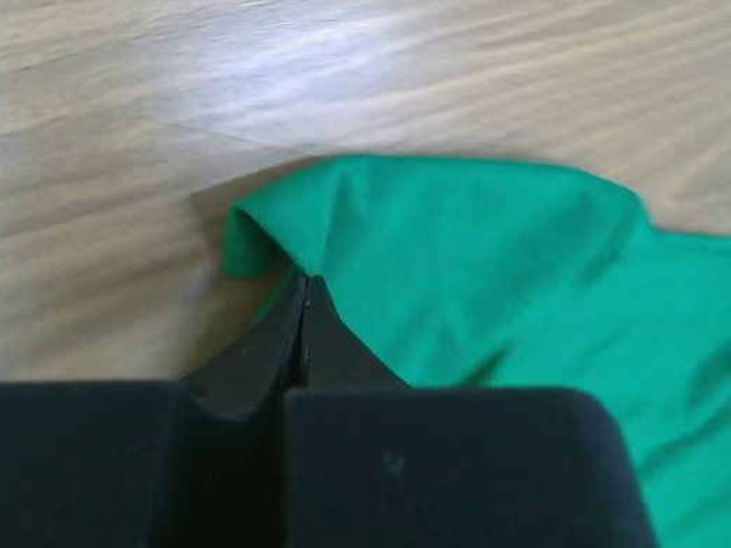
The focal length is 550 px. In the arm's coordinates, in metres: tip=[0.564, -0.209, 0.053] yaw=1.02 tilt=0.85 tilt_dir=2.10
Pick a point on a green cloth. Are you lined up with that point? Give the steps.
Green cloth: at (476, 272)
Where the gripper would land if it went straight down: (264, 253)
Offset right in the picture ~ 0.091 m
Offset up in the picture ~ -0.019 m
Picture right, in the arm's axes = (cos(yaw), sin(yaw)) = (cos(1.02), sin(1.02)) = (0.523, 0.852)
Picture up, in the arm's axes = (-sin(yaw), cos(yaw)) = (-0.852, 0.523)
Move = offset right * picture right + offset up * picture up = 0.091 * (0.523, 0.852) + (-0.019) * (-0.852, 0.523) = (0.064, 0.068) m
Target = tip + move = (0.564, -0.209) + (0.064, 0.068) = (0.628, -0.141) m
Distance to move = sqrt(0.064**2 + 0.068**2) = 0.093 m
Lined up (within 0.02 m)? 0.093 >= 0.02, so no
